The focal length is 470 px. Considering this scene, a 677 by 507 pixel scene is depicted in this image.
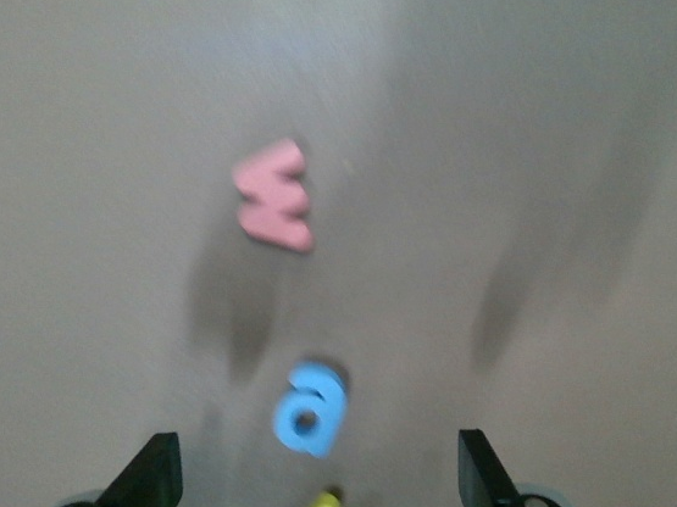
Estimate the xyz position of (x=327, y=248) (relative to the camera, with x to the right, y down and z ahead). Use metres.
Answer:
(-0.004, -0.002, 0.178)

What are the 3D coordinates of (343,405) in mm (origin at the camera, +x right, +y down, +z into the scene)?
(2, 60, 186)

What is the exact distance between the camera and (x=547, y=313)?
182 millimetres

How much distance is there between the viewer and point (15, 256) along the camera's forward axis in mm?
177

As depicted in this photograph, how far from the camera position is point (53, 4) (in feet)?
0.542

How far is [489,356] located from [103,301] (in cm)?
15.1

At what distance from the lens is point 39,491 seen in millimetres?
191

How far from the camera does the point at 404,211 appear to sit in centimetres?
17.6

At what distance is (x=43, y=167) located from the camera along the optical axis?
0.173 metres

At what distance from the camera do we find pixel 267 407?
187 millimetres

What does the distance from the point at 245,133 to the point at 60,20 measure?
0.239 ft

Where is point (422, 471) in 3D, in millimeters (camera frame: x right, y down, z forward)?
(35, 90, 191)

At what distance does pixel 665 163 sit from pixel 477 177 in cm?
7.2

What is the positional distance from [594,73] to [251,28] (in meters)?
0.124

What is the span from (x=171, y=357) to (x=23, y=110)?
103mm

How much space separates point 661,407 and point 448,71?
0.161m

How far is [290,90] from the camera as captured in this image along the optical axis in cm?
17.0

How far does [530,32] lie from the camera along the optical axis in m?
0.167
